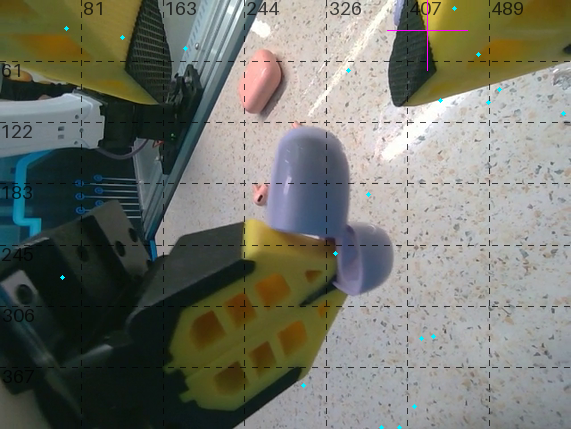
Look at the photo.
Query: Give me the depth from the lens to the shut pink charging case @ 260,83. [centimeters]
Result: ~33.6 cm
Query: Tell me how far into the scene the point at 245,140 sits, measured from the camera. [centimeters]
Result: ~39.9 cm
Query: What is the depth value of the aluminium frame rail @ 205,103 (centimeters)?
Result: ~49.8 cm
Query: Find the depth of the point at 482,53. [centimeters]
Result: ~6.7 cm
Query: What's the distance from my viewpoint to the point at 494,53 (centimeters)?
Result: ~6.7 cm
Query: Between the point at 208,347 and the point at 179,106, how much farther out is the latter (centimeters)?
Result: ~44.9 cm
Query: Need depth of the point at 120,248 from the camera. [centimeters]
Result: ~13.5 cm
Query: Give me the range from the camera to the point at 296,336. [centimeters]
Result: ~12.1 cm
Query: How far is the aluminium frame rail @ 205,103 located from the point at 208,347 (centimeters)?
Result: ~45.1 cm
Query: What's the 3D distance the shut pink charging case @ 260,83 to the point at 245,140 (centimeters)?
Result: ~7.9 cm
